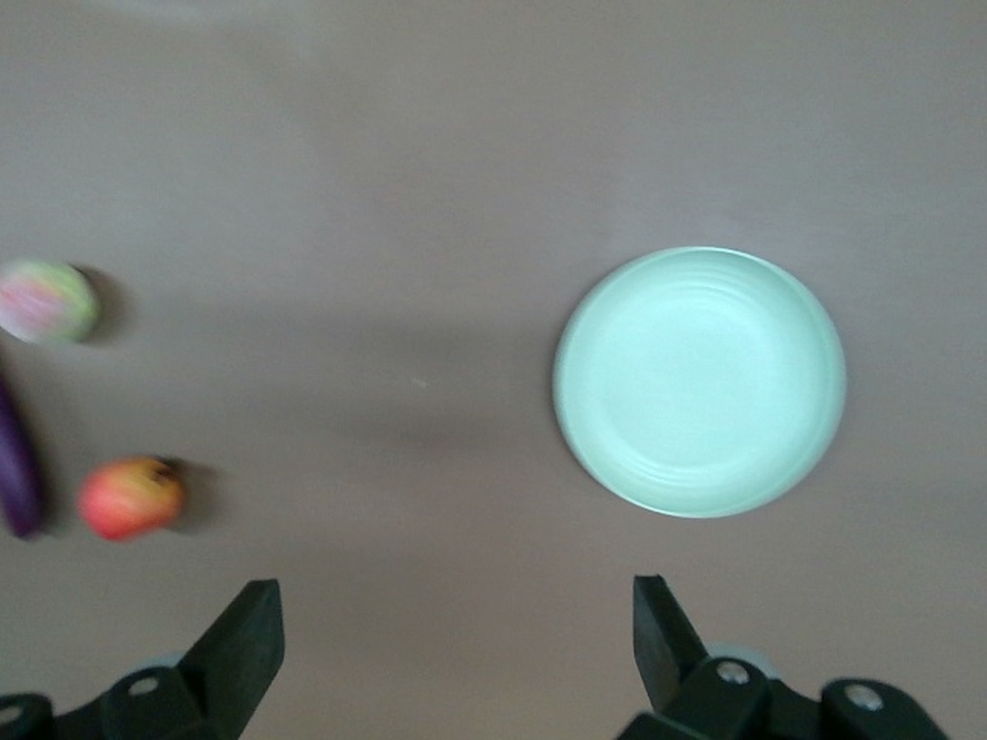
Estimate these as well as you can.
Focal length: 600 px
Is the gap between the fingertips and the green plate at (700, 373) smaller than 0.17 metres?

no

